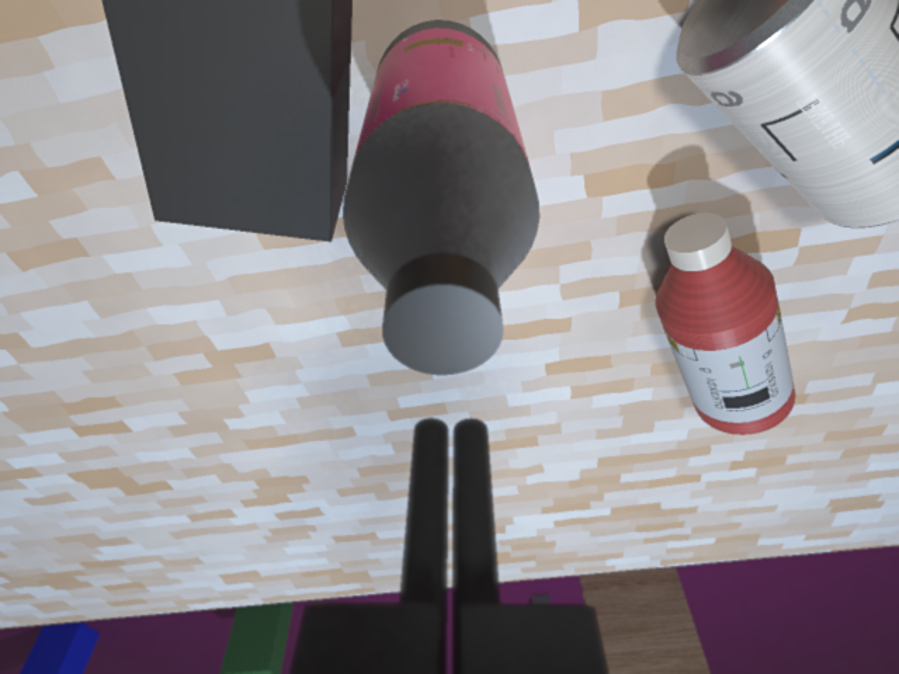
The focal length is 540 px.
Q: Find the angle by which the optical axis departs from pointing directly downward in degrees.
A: 43 degrees
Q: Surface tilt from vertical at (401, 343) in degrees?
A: 90 degrees
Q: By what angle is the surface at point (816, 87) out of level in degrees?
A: 12 degrees
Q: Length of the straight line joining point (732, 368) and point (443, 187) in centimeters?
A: 23.4 cm
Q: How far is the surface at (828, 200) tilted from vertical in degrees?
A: 33 degrees
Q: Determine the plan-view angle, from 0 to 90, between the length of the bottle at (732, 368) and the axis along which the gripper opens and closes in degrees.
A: 61 degrees
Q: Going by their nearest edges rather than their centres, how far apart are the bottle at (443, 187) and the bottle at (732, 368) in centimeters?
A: 10.3 cm
